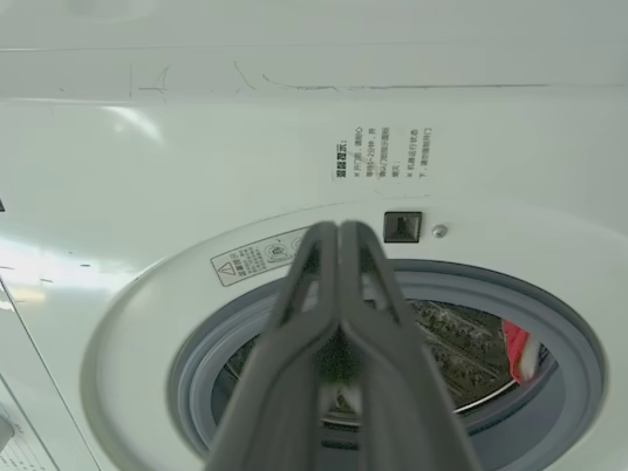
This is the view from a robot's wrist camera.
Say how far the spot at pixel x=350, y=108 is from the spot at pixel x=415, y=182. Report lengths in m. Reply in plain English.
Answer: Going straight from the spot at pixel x=350, y=108 to the spot at pixel x=415, y=182 covers 0.054 m.
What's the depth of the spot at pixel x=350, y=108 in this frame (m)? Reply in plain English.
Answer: The distance from the camera to the spot at pixel x=350, y=108 is 0.272 m.
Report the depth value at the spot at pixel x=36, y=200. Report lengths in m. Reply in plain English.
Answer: In camera coordinates, the spot at pixel x=36, y=200 has a depth of 0.313 m.
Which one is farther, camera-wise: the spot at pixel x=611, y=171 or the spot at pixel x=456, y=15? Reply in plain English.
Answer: Comparing the spot at pixel x=611, y=171 with the spot at pixel x=456, y=15, the object at greater depth is the spot at pixel x=456, y=15.
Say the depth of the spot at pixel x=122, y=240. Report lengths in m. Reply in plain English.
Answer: The camera sees the spot at pixel x=122, y=240 at a depth of 0.329 m.
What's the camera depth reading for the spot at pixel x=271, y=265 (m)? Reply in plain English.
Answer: The spot at pixel x=271, y=265 sits 0.367 m from the camera.
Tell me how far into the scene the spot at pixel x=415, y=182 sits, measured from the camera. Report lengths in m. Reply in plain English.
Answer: The distance between the lens and the spot at pixel x=415, y=182 is 0.298 m.
